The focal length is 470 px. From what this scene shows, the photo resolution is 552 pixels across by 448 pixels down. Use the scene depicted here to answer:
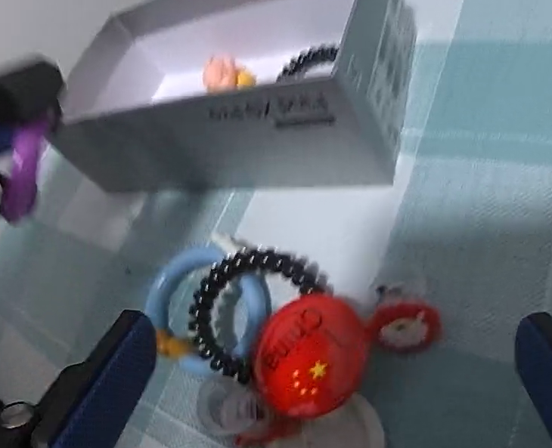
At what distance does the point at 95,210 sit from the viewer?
0.885 ft

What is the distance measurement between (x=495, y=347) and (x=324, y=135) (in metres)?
0.093

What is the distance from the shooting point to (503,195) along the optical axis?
154 millimetres

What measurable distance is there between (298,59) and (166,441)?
19.5 cm

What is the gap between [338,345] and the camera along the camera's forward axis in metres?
0.132

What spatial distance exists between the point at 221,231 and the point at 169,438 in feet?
0.310

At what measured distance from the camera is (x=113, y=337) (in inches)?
3.86

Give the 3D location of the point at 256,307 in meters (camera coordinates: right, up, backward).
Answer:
(-0.008, -0.031, -0.174)

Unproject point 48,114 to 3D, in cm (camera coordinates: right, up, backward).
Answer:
(-7.2, 3.2, -13.2)

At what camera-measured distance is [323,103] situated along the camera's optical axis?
0.147m

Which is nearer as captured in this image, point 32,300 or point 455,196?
point 455,196

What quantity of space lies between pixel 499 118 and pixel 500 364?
0.099 metres

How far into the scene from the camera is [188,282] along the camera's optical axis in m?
0.206

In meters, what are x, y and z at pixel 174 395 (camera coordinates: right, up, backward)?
(-0.043, -0.070, -0.180)

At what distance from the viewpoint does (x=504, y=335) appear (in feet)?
0.433

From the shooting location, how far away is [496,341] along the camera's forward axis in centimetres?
13.2

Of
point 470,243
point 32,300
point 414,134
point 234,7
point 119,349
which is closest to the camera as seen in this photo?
point 119,349

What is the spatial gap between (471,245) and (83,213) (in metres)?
0.224

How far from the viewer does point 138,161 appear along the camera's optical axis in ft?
0.731

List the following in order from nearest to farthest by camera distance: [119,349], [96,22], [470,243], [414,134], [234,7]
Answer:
[119,349] → [470,243] → [414,134] → [234,7] → [96,22]

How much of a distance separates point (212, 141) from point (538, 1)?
0.575ft

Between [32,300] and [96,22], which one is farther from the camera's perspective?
[96,22]

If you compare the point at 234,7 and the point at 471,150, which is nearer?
the point at 471,150
